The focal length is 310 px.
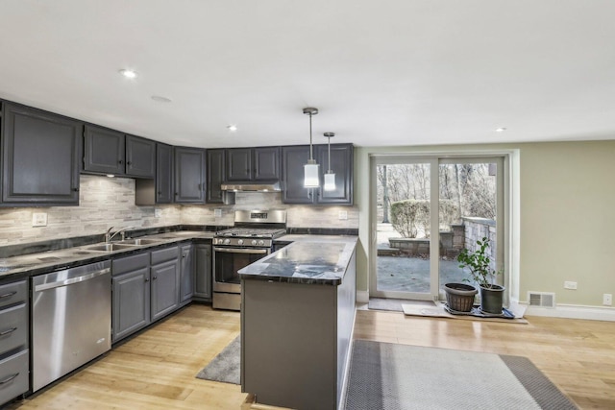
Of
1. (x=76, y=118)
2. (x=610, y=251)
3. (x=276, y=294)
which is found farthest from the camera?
(x=610, y=251)

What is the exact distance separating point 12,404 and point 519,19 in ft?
12.0

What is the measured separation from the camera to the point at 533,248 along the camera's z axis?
379 centimetres

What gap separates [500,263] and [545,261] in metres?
0.50

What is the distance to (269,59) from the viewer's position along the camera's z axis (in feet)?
5.32

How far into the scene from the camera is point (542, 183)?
3766 mm

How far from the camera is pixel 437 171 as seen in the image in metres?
4.26

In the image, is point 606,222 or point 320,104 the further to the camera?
point 606,222

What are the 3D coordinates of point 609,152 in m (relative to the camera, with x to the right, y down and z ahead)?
(3.58, -0.63, 3.62)

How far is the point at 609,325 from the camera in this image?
3457mm

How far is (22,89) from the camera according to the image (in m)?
2.06

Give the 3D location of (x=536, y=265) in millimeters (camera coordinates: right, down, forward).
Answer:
(2843, 751, 3795)

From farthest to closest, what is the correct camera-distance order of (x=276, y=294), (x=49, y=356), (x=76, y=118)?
(x=76, y=118), (x=49, y=356), (x=276, y=294)

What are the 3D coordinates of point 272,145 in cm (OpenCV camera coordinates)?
(-47, -80, 410)

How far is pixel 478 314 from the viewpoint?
3682 mm

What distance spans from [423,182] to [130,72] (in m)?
3.71

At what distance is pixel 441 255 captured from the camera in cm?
429

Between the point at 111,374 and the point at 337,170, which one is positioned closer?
the point at 111,374

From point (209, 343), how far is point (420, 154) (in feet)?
11.2

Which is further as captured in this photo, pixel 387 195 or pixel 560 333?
pixel 387 195

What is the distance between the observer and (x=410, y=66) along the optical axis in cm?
171

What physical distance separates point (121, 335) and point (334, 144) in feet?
10.1

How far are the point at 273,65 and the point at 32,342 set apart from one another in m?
2.47
